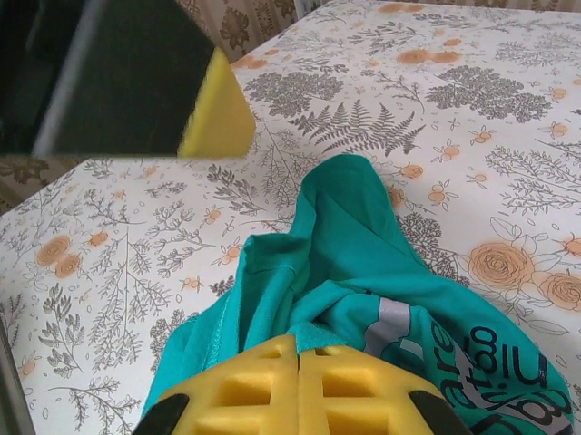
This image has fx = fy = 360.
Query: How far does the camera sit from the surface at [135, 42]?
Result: 9.0 cm
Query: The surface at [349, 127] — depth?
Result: 39.8 cm
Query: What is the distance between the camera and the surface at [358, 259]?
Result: 26.0 cm
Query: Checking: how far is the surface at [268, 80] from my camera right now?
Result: 52.1 cm
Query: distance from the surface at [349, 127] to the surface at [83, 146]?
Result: 34.0 cm
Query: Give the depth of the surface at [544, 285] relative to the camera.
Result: 23.2 cm
